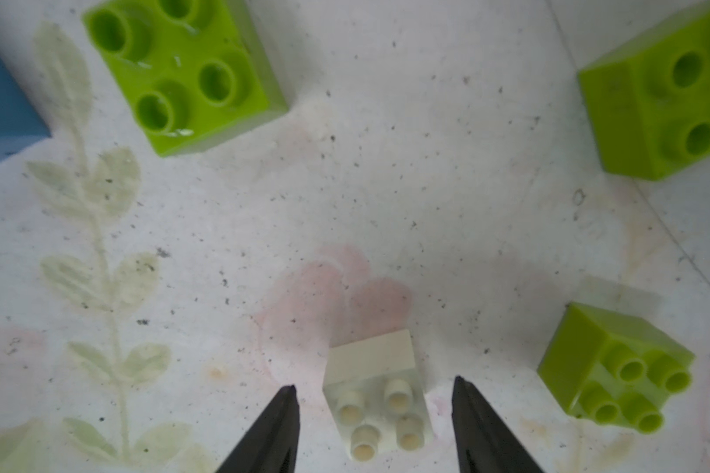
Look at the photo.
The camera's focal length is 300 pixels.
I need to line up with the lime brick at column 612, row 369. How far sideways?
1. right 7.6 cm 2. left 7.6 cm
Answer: 1
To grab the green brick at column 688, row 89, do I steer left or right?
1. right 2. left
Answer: 1
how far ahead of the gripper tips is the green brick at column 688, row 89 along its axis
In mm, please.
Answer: 14 mm
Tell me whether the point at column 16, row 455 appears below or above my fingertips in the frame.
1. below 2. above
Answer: 1
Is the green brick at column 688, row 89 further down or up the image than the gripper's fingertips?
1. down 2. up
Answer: 2
